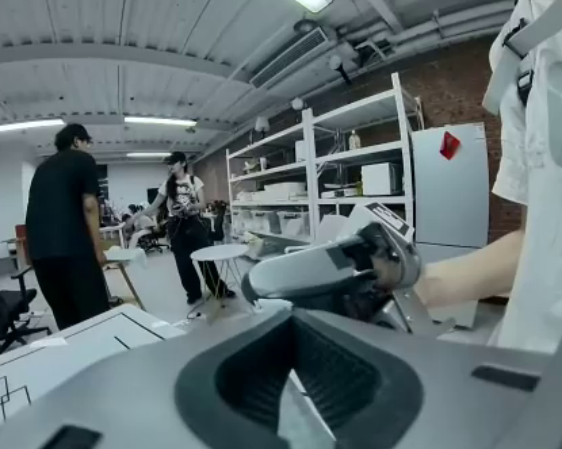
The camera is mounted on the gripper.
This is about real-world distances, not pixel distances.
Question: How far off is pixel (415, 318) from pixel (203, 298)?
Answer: 241.1 centimetres

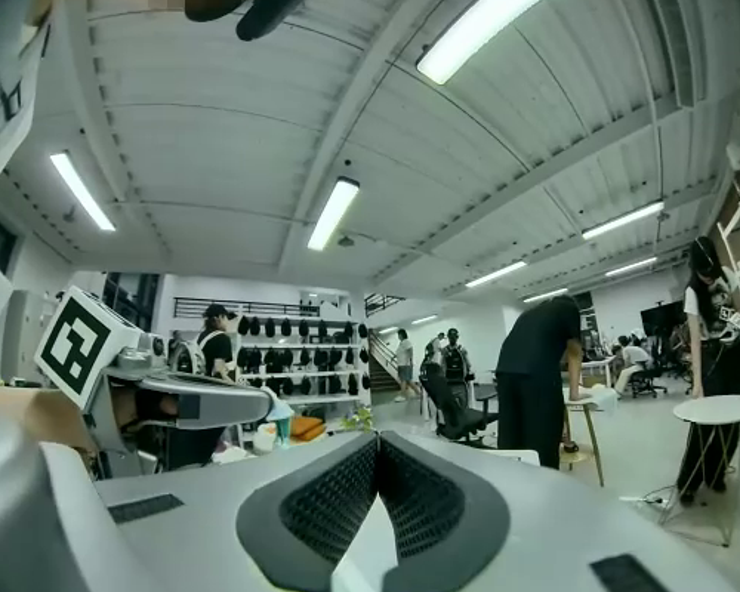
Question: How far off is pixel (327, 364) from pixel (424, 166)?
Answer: 290.1 centimetres

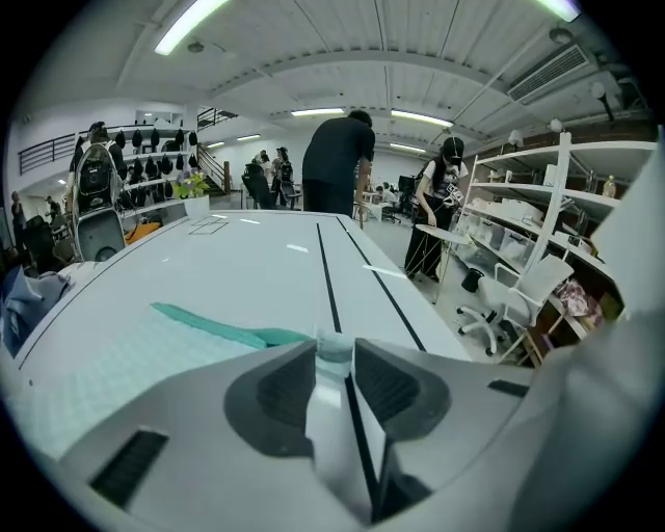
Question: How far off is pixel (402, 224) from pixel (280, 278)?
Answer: 493.3 centimetres

